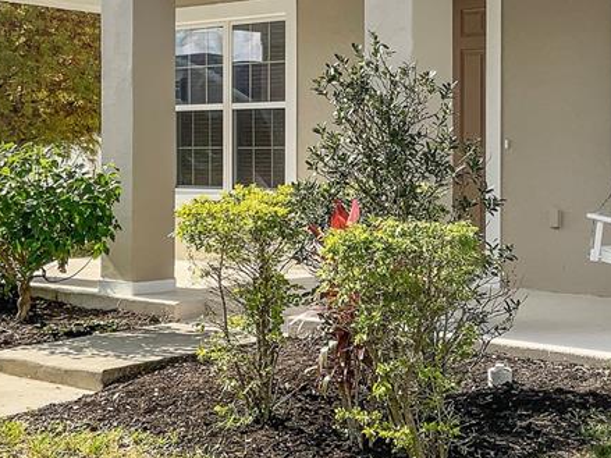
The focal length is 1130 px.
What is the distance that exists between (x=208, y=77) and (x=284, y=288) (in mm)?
7377

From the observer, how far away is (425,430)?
16.5ft

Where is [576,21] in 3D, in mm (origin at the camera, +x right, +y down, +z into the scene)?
(2291, -1746, 9310)

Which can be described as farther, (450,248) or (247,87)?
(247,87)

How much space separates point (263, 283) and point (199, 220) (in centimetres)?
45

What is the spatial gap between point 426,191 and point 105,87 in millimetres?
4652

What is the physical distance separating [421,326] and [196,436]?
1.46 metres

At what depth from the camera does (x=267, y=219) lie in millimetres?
5640

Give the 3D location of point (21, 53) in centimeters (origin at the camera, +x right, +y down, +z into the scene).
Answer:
(-462, -289, 1894)

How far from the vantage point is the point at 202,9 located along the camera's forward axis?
12735 millimetres

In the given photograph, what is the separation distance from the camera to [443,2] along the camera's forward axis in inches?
302

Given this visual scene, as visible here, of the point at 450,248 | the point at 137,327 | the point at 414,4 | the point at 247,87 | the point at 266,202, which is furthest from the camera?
the point at 247,87

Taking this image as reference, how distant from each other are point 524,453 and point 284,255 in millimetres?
1545

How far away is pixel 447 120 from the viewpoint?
642 cm

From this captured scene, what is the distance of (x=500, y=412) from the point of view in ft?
19.0

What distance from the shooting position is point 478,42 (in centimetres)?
1020

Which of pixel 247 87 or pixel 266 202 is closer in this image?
pixel 266 202

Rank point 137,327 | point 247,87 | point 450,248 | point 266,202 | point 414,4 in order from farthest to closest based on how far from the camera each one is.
point 247,87
point 137,327
point 414,4
point 266,202
point 450,248

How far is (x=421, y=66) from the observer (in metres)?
7.49

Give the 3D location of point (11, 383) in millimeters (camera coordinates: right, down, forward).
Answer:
(-1840, 959, 7558)

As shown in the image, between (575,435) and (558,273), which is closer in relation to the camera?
(575,435)

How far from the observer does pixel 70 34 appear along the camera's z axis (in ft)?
63.1

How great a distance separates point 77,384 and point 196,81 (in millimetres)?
6350
